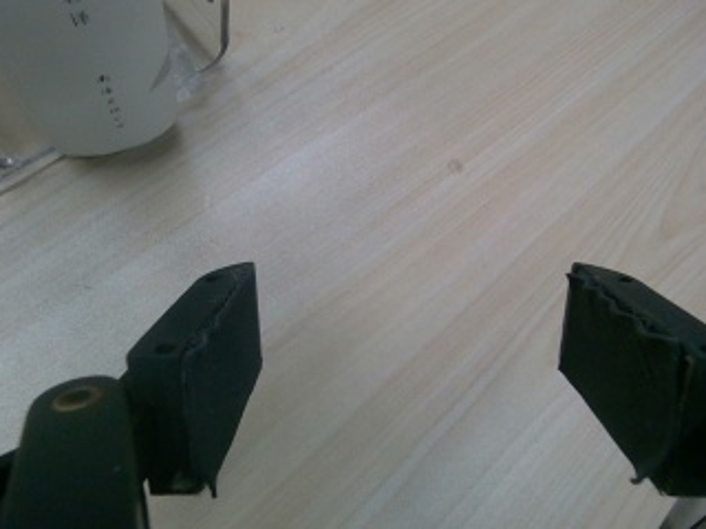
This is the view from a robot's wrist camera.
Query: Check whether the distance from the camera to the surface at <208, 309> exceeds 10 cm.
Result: no
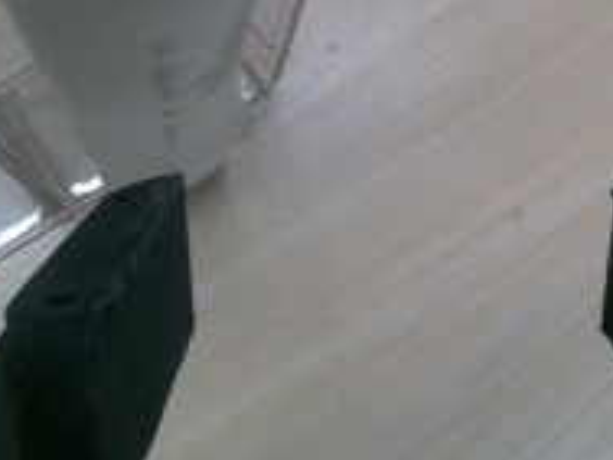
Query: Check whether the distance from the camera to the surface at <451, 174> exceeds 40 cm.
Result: no
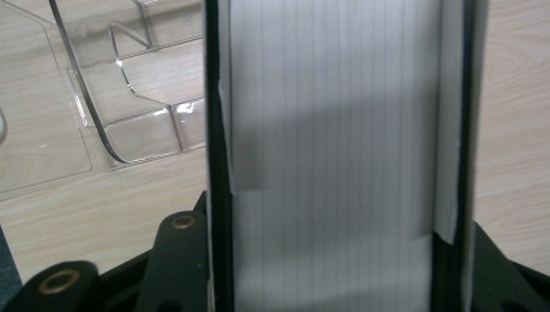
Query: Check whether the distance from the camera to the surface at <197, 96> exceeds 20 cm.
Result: yes
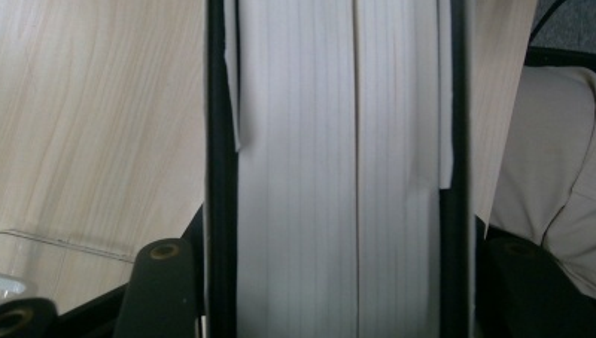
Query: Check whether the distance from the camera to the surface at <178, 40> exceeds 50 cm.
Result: no
